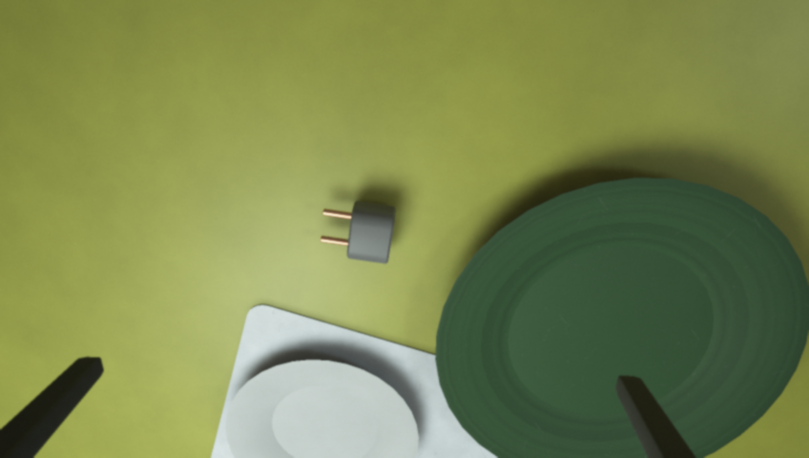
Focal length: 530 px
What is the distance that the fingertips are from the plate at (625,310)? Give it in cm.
The fingertips are 30.9 cm from the plate at (625,310).
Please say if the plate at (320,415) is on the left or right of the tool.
Left, I think.
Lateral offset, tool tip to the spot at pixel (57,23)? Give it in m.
Approximately 0.199 m to the left.
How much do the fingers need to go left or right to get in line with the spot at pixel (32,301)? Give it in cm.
Close to 26.7 cm to the left.
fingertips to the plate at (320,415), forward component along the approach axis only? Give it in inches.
9.2 in forward.
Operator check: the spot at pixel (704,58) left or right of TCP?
I'd say right.
